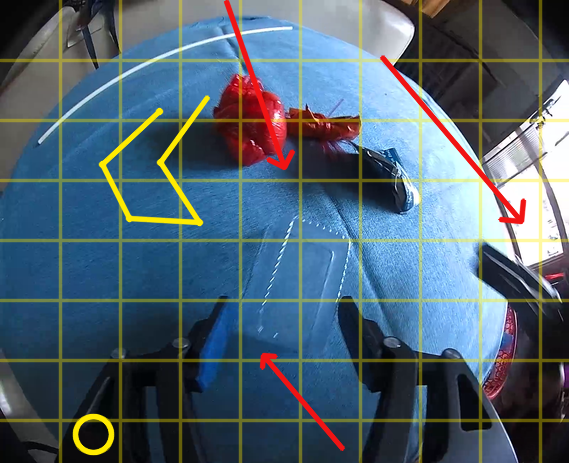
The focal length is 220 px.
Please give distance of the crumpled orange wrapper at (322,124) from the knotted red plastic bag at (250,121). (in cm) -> 7.1
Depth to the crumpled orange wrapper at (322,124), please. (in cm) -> 18.0
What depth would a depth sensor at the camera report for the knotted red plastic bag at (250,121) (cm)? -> 14.6
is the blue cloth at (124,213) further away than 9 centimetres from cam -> Yep
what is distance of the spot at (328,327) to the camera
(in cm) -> 14.9
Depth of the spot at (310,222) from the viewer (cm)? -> 17.1
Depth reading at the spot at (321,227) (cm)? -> 17.2
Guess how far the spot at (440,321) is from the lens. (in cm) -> 17.1
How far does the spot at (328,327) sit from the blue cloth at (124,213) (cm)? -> 18.3
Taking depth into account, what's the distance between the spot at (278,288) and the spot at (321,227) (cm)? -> 6.0
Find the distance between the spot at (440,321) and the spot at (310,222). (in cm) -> 16.9
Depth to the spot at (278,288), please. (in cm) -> 15.1
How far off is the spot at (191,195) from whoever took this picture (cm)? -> 15.8
